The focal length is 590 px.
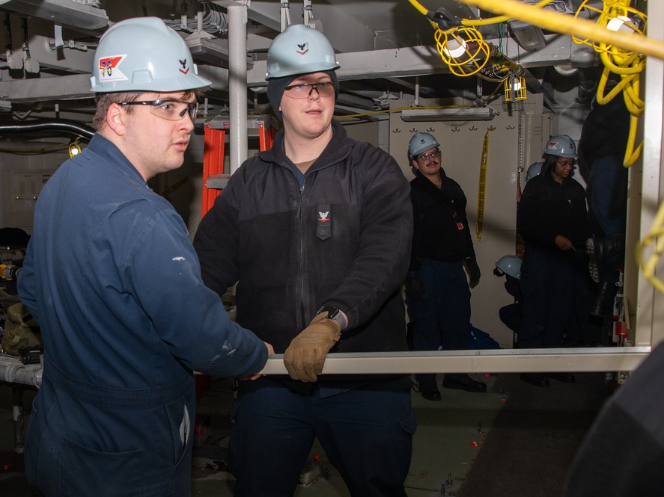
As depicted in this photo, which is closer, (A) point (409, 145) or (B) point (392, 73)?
(B) point (392, 73)

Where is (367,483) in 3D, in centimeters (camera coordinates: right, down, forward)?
(11, 73, 183)

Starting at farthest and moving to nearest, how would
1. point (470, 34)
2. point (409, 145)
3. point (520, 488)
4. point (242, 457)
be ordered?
point (409, 145) > point (520, 488) > point (470, 34) > point (242, 457)

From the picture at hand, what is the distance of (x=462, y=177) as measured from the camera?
18.6 ft

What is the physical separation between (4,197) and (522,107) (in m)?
6.67

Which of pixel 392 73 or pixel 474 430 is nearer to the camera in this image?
pixel 392 73

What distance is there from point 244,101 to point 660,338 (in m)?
2.10

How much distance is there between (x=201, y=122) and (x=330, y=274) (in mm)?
4544

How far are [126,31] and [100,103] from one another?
204mm

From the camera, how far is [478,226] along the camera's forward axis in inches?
221

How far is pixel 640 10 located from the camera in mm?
1858

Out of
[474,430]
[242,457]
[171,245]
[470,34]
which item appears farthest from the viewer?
[474,430]

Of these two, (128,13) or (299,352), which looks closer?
(299,352)

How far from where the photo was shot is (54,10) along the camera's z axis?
7.82 ft

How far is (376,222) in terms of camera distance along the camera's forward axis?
1.85 m

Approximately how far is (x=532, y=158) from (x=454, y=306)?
1.83m

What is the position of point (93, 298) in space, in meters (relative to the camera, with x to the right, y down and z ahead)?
(-0.53, 0.11, 1.34)

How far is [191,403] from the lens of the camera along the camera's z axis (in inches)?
63.0

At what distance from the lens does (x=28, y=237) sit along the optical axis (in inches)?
283

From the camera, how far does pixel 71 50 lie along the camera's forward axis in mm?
4177

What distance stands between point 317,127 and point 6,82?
367cm

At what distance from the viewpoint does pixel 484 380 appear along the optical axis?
5051mm

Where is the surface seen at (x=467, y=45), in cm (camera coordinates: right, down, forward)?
(62, -93, 270)
